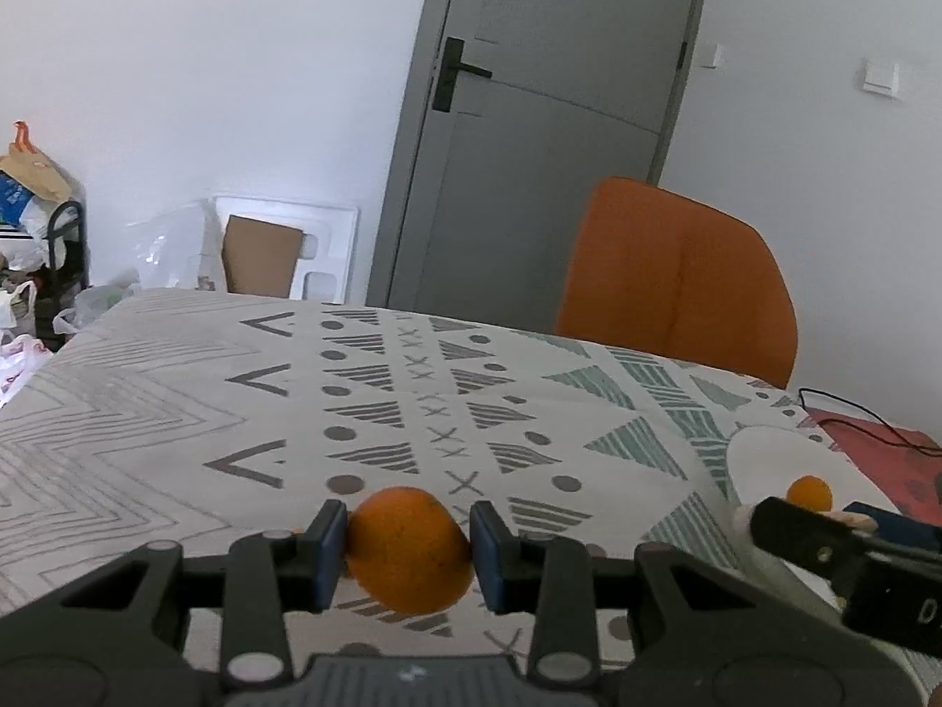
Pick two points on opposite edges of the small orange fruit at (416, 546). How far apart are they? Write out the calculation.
True span ≈ 3.0 cm
Edge pixels: (360, 583), (454, 522)
Span in pixels = sqrt((454 - 360)^2 + (583 - 522)^2) = 112 px
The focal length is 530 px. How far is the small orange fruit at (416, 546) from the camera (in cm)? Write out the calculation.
Depth = focal length * true span / span in pixels = 530 * 3.0 / 112 = 14.2 cm
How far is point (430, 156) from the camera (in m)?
1.485
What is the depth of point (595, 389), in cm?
40.7
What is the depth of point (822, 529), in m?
0.123
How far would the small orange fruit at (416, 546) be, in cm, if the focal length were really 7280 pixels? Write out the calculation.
Depth = focal length * true span / span in pixels = 7280 * 3.0 / 112 = 195.0 cm
